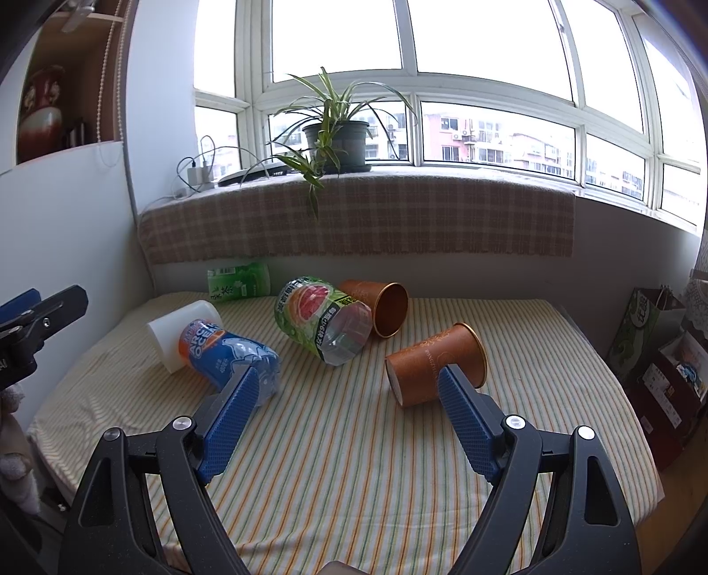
### Distance to the spot at (294, 210) exceeds distance to the spot at (351, 308) by how much?
6.2 inches

### Is the spot at (375, 363) nearer to the point the photo was taken from than the spot at (234, 171)?
yes

### Give the depth of the spot at (256, 429) relative to the camera.
9.1 inches

### How far into the scene is the spot at (539, 406), counting from the camera?
8.5 inches

### The spot at (294, 210) and the spot at (539, 406): distance?
17.8 inches

### Estimate the camera's range to the spot at (528, 408).
8.6 inches

